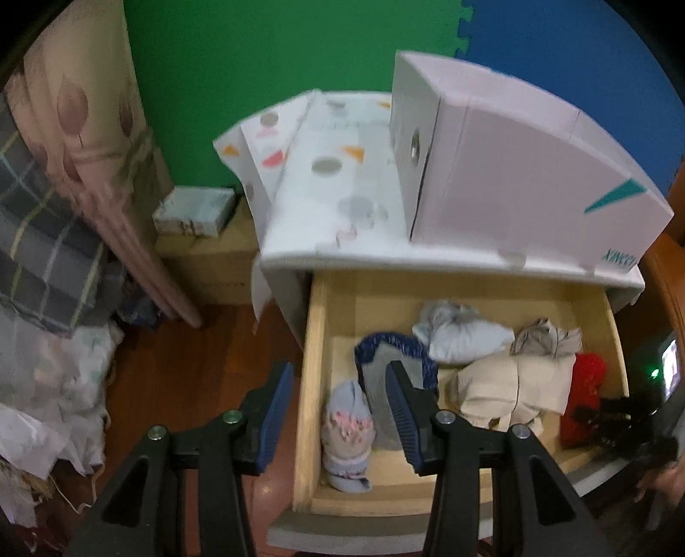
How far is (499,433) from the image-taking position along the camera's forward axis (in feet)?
0.219

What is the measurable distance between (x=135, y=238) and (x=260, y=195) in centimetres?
24.4

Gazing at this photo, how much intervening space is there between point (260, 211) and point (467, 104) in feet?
1.241

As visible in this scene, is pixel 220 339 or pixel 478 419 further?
pixel 220 339

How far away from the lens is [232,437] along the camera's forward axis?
6.7cm

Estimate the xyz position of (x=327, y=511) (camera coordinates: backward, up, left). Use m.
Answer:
(-0.159, -0.174, 0.008)

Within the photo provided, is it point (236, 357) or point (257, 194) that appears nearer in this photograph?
point (257, 194)

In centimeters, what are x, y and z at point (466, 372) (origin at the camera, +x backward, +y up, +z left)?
(-23.9, -7.9, -13.1)

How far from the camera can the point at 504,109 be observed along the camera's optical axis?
9.5cm

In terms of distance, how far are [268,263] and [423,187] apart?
129mm

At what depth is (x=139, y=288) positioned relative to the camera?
0.582 meters

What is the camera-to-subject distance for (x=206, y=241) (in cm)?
54.1

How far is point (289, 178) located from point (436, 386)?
0.266 m

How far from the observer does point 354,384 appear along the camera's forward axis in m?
0.241

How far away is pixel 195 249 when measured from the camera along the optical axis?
20.79 inches

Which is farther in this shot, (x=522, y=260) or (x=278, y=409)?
(x=522, y=260)

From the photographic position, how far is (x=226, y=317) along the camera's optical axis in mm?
709

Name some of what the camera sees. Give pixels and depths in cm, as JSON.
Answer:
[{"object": "cream garment", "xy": [505, 386], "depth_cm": 21.6}, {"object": "wooden drawer", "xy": [312, 343], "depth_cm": 23.7}, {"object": "small carton", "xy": [195, 212], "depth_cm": 53.6}, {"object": "white box", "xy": [513, 172], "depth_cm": 12.8}, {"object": "brown floor", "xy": [180, 369], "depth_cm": 63.2}]
